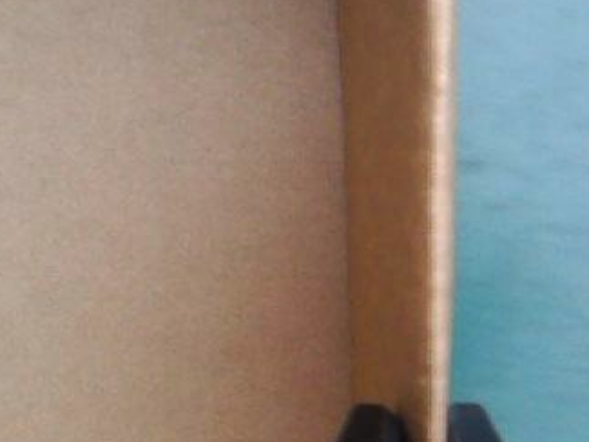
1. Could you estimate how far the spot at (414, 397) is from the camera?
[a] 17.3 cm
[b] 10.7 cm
b
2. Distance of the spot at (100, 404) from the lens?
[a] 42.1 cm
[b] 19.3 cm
b
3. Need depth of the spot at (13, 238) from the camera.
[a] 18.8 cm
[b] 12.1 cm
a
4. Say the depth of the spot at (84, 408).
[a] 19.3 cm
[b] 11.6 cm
a
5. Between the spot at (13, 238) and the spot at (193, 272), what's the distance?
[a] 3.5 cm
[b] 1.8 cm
a
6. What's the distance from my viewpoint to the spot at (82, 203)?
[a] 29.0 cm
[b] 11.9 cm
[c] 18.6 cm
c
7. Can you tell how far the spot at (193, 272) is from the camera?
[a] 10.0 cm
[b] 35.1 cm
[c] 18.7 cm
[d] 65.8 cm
c
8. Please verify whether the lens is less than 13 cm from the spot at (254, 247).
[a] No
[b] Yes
a
